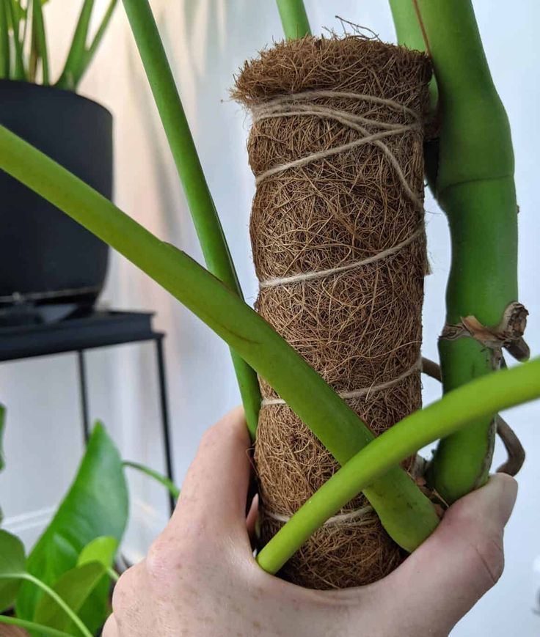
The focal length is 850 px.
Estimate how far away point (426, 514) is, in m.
0.30
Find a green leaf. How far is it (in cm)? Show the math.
Pixel: (79, 518)
Endpoints: (22, 618), (117, 452)
Span in pixels = √((117 − 22)² + (618 − 452)²) = 191 px
Actual span ≈ 11.5 cm
Distance from the camera = focal length × actual span ÷ span in pixels = 850 × 11.5 ÷ 191 = 51.2 cm
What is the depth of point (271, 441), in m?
0.33
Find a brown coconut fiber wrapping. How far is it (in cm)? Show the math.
Pixel: (331, 238)
Endpoints: (331, 586), (340, 40)
Span in pixels = √((340 − 331)² + (586 − 40)²) = 546 px
Actual span ≈ 19.8 cm
Distance from the camera = focal length × actual span ÷ span in pixels = 850 × 19.8 ÷ 546 = 30.8 cm
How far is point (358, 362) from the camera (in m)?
0.31
